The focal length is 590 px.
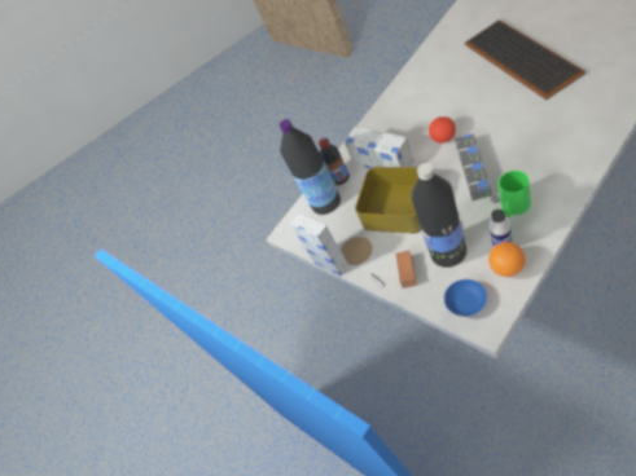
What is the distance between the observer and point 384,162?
158.7cm

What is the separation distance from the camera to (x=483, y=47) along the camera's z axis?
5.768 ft

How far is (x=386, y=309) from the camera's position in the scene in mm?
2154

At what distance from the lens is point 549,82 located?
1.597 meters

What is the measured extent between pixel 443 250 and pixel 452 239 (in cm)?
3.7

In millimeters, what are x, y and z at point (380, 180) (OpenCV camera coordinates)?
(169, -156, 1595)

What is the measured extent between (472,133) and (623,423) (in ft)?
3.114

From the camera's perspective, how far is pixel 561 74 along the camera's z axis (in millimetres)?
1598

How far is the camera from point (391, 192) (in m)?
1.581

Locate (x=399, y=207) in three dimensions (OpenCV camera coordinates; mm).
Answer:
(215, -80, 1543)

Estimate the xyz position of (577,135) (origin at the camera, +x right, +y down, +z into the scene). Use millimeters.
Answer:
(653, -259, 1491)

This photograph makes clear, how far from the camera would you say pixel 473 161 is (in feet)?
4.937

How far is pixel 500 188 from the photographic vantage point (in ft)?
4.497

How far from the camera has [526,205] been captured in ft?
4.577

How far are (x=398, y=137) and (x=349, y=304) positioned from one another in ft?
2.777

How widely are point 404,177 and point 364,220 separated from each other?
0.167 meters
